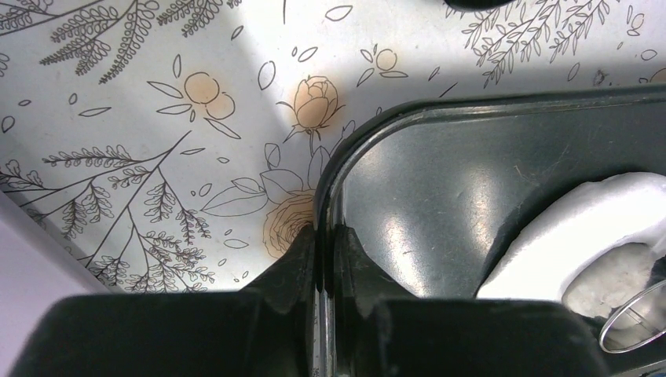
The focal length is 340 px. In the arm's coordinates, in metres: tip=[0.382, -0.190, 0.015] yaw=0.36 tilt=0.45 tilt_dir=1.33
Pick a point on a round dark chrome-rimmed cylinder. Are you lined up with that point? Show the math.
Round dark chrome-rimmed cylinder: pixel (634, 326)
Going straight down, the gripper lands at: (327, 230)
Error right in the picture ≈ 0.210 m
Error up in the picture ≈ -0.104 m
Picture right, in the arm's axes = (cos(yaw), sin(yaw)) = (cos(0.36), sin(0.36)) = (0.936, 0.352)
Picture up, in the arm's axes = (-sin(yaw), cos(yaw)) = (-0.352, 0.936)
Move = error right × picture right + error up × picture up = 0.210 × (0.936, 0.352) + (-0.104) × (-0.352, 0.936) = (0.233, -0.023) m
New position = tip + move = (0.382, -0.190) + (0.233, -0.023) = (0.615, -0.213) m
Distance to move = √(0.233² + (-0.023)²) = 0.234 m
Lined up (within 0.02 m)? 0.234 ≥ 0.02, so no
